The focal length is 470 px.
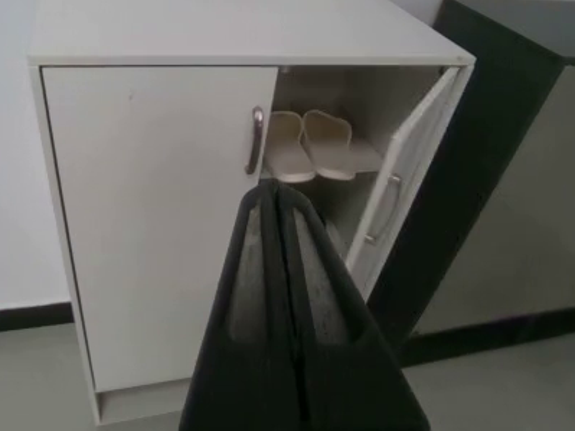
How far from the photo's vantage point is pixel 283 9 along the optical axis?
51.2 centimetres

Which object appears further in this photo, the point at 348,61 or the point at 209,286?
the point at 209,286

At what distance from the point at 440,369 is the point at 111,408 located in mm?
636

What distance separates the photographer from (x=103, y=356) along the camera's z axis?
59.9 cm

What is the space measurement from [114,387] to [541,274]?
755 mm

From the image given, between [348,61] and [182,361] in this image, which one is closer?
[348,61]

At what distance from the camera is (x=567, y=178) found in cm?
70.0

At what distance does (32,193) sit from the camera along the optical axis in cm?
65.8

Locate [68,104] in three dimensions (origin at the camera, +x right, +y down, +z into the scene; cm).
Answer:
(-17.7, -8.9, 36.1)

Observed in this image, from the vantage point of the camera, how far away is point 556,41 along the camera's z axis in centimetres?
58.5

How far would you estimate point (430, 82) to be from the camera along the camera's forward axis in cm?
52.9

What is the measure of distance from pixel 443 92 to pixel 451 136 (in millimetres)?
200

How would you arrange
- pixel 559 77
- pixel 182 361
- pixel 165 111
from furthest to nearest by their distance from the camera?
1. pixel 182 361
2. pixel 559 77
3. pixel 165 111

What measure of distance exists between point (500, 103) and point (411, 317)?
37.0 cm

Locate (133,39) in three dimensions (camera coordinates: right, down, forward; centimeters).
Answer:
(-13.0, -14.7, 38.2)

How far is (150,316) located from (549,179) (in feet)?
1.864

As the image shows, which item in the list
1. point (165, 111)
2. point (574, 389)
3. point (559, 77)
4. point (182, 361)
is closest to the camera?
point (165, 111)

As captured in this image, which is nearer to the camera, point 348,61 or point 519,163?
point 348,61

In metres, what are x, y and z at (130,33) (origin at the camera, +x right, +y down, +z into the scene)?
(-0.135, -0.155, 0.390)

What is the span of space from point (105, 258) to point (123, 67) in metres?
0.215

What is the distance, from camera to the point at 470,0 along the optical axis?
677 mm

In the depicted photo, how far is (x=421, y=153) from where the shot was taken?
551 mm

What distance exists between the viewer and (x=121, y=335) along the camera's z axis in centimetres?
58.2
